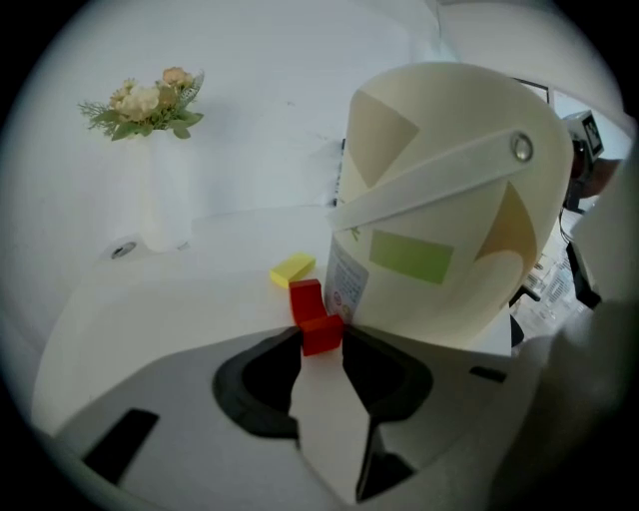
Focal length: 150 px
**Is the spot at (318,344) or the spot at (284,226) the nearer one?**
The spot at (318,344)

**Range to the spot at (315,209)?**
491 millimeters

**What's the camera depth reading for the spot at (278,286)?**
185 millimeters

**What distance separates the spot at (257,241) from the camera?**
275 millimeters

**how far apart the spot at (318,344) and the spot at (284,226)**
294 millimeters

**If I drew a straight line from the spot at (315,209) to the spot at (257,241), how long would it be?**
270 millimeters

**How much distance separates the camera from the spot at (263,235)?**
299 millimeters

**What depth does the camera see the spot at (340,158) at?**
497 millimeters

